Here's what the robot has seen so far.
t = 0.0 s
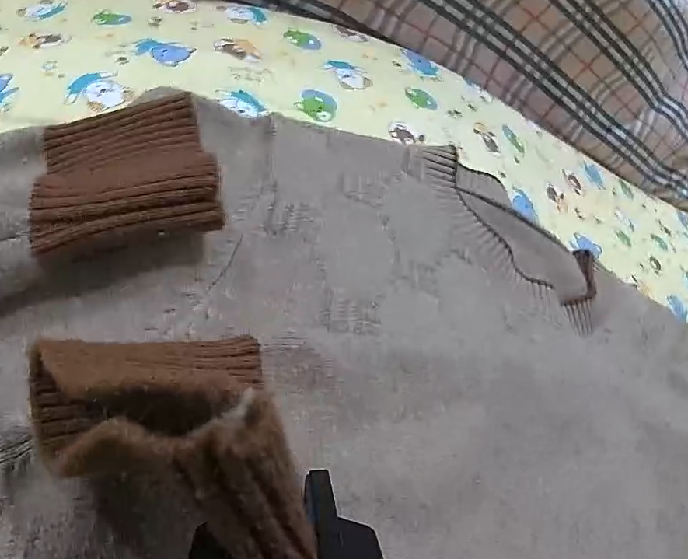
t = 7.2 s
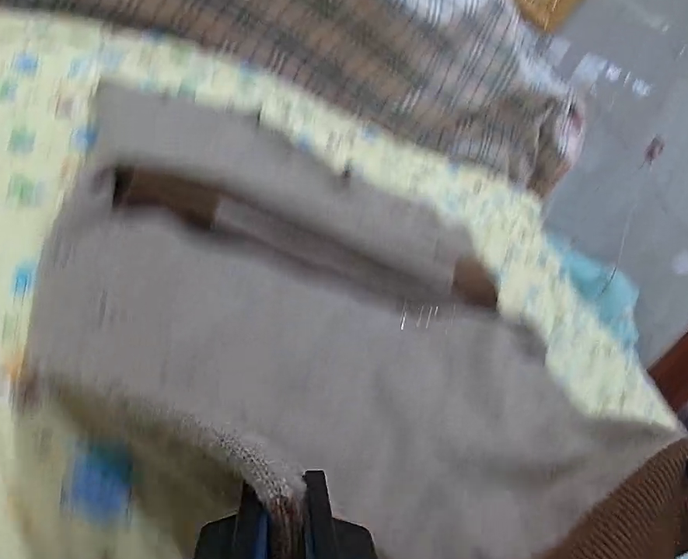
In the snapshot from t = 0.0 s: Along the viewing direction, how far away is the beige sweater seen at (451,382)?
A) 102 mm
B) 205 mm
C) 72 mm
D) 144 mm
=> B)
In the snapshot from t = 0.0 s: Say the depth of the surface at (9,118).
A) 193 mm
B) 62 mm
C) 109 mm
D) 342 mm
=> A)
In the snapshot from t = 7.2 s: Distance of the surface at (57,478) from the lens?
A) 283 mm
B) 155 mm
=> B)
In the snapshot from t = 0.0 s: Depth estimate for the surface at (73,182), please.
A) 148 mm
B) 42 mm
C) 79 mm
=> A)
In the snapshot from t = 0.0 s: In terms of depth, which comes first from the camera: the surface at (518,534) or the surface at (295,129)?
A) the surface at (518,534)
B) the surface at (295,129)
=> A)
